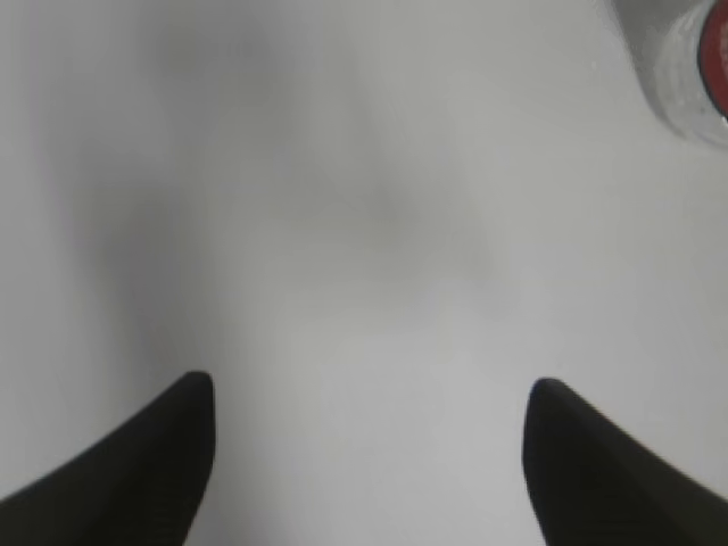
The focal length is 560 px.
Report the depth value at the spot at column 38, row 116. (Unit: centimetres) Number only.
23.1
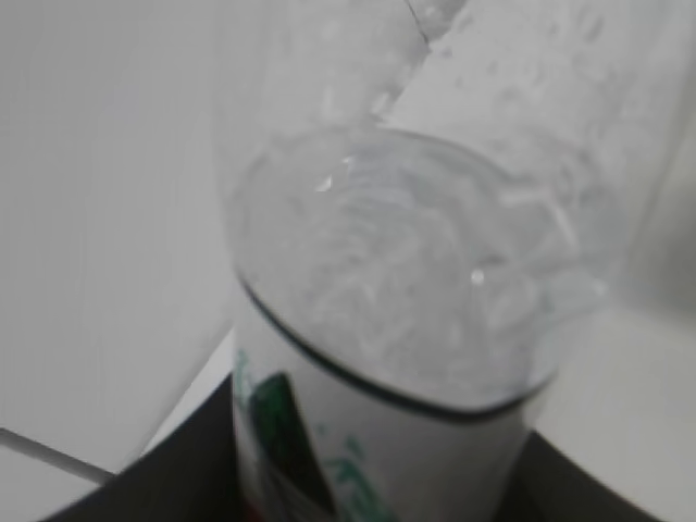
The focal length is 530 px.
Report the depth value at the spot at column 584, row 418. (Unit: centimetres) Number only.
19.9
